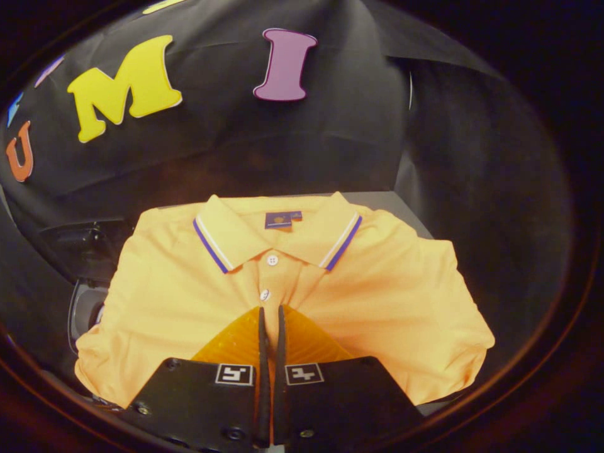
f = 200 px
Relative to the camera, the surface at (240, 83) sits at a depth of 357mm.
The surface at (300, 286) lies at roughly 162mm from the camera.
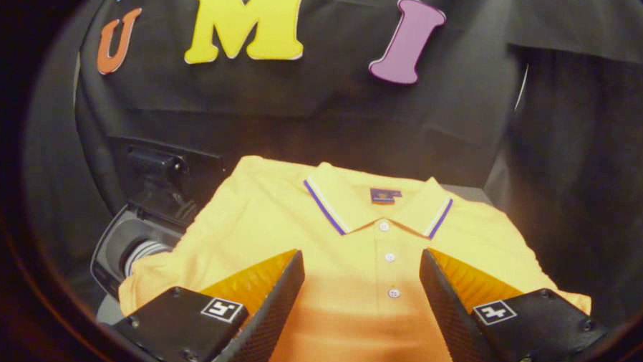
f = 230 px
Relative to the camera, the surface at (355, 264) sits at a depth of 184mm.
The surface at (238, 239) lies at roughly 197mm from the camera.
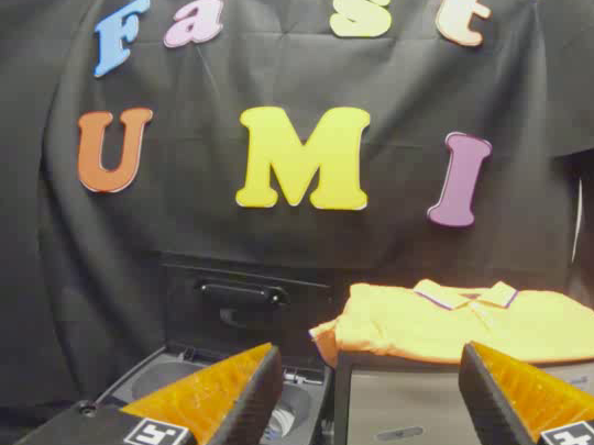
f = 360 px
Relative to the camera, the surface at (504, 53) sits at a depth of 850mm.
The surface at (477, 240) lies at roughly 895mm from the camera.
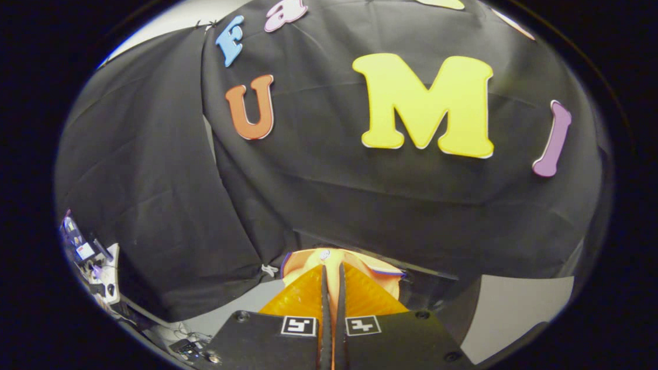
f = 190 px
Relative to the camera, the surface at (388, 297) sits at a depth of 84mm.
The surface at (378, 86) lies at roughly 410mm from the camera.
